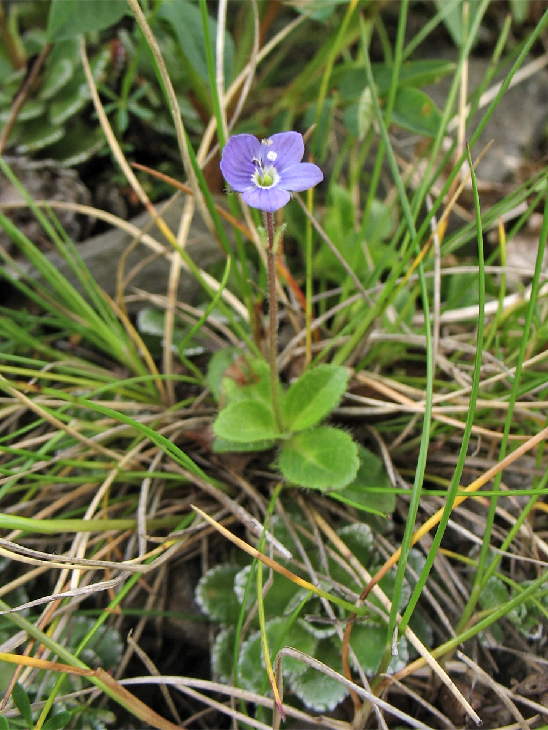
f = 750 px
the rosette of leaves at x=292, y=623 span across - 0.029 meters.
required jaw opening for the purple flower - 0.012 meters.
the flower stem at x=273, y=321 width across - 0.001 meters.
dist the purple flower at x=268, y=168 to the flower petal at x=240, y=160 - 0.004 meters.
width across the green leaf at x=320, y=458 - 0.008 meters.
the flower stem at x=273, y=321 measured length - 0.027 meters.
